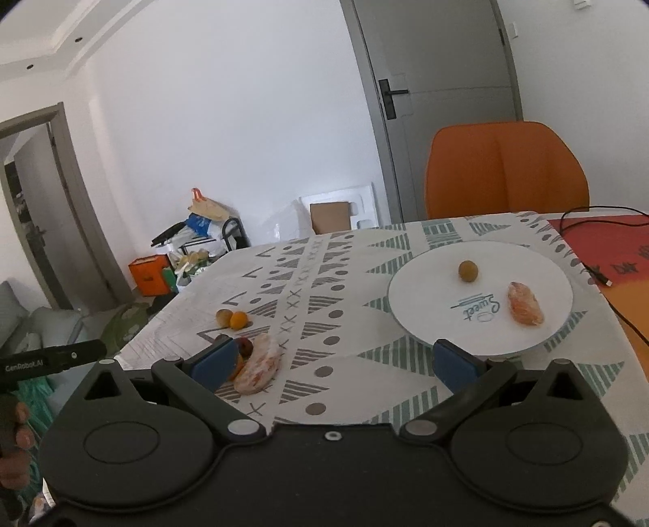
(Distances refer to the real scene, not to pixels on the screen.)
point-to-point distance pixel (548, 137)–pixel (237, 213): 74.2 inches
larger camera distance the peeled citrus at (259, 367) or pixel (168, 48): Pixel (168, 48)
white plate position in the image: (426, 300)
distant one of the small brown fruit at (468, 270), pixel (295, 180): Pixel (295, 180)
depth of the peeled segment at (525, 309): 10.4 inches
